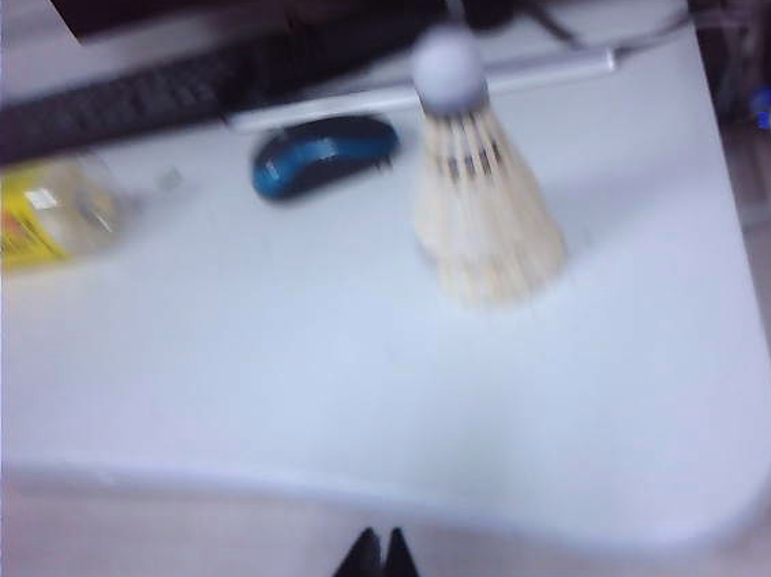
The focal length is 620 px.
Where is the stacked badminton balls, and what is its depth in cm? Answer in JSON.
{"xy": [478, 202], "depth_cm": 24.7}
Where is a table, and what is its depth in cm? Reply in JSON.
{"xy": [411, 394], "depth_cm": 25.1}
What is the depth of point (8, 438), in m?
0.30
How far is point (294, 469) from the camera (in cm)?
24.0
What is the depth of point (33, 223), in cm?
38.6
